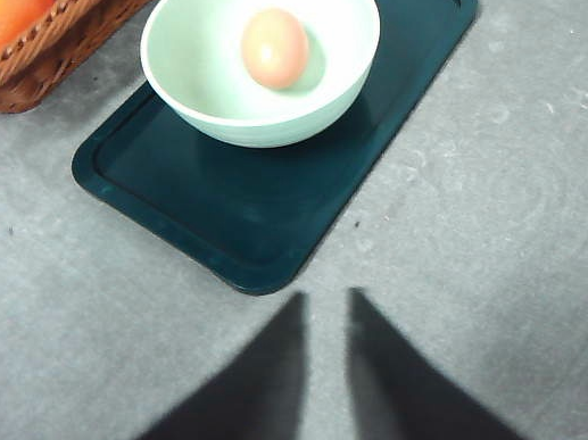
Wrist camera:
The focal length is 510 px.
| the egg grip opening | 1.6 inches |
